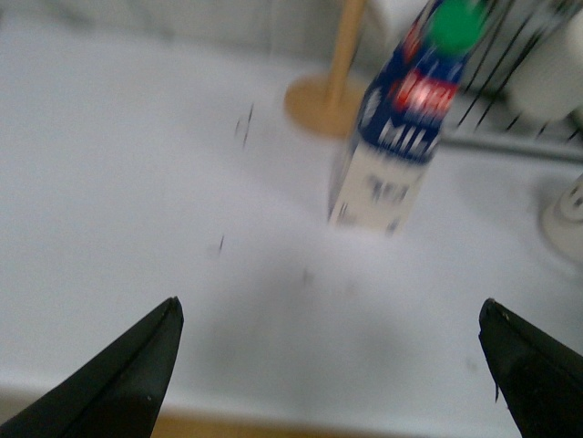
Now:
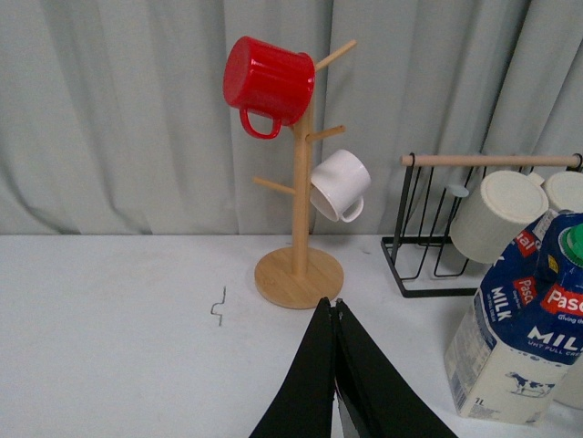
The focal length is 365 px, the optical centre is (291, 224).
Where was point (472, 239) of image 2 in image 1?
[536, 87]
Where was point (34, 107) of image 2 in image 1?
out of view
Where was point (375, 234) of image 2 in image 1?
hidden
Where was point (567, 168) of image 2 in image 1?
out of view
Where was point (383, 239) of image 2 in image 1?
hidden
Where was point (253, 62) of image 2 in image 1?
out of view
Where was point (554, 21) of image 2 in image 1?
out of view
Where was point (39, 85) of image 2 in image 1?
out of view
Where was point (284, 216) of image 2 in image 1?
[325, 37]
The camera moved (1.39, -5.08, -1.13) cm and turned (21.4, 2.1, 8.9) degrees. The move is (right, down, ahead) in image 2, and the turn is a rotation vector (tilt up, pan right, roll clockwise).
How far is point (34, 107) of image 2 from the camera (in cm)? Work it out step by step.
Match in image 1: out of view, so can't triangulate
Depth ≈ 46.6 cm
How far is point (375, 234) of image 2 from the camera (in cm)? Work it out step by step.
Match in image 1: hidden, so can't triangulate
Depth ≈ 62.7 cm
